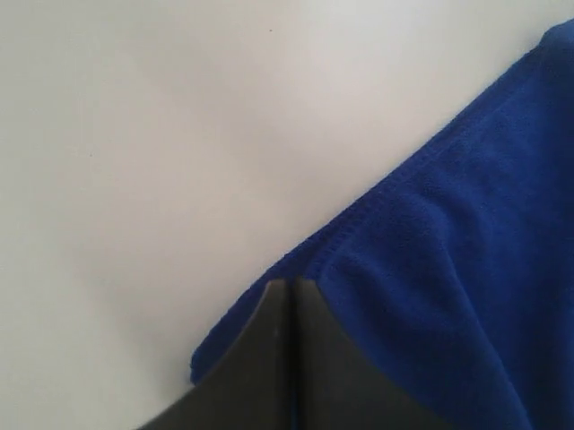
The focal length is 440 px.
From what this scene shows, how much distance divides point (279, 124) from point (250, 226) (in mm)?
59

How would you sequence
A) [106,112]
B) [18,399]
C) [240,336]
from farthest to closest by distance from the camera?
1. [106,112]
2. [18,399]
3. [240,336]

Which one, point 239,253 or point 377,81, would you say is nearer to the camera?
point 239,253

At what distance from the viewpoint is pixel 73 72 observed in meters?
0.236

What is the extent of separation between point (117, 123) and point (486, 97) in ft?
0.635

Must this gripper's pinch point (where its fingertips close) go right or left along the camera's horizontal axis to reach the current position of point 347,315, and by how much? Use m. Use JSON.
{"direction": "right", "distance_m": 0.024}

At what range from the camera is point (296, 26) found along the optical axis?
26.2cm

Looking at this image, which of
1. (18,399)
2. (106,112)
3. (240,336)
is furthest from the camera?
(106,112)

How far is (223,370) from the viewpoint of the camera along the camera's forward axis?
2.95 inches

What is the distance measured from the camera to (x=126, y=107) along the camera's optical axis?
22.8 cm

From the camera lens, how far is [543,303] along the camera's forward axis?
191 mm

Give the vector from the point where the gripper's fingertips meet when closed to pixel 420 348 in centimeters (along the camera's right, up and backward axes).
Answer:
(5.2, -2.9, -5.7)

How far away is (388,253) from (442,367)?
0.049 metres

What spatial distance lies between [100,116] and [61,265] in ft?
0.256

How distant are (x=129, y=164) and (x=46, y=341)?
3.32 inches

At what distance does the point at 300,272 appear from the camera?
186 millimetres

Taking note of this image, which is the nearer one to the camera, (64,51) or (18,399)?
(18,399)

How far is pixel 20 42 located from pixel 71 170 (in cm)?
9.0

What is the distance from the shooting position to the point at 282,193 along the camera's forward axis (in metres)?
0.211

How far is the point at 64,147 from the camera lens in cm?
21.7

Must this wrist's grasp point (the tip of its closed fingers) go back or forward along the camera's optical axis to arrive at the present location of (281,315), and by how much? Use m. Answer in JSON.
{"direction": "back", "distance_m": 0.025}

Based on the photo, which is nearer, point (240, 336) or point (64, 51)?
point (240, 336)

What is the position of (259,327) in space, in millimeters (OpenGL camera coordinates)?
(-5, -27, -90)

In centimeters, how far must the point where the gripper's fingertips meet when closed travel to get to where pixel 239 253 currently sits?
8.1

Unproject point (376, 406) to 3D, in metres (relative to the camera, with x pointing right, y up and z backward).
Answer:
(0.013, -0.031, -0.064)

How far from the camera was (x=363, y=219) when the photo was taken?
19.8 cm

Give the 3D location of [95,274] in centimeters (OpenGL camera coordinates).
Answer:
(-8.2, -3.4, -19.1)
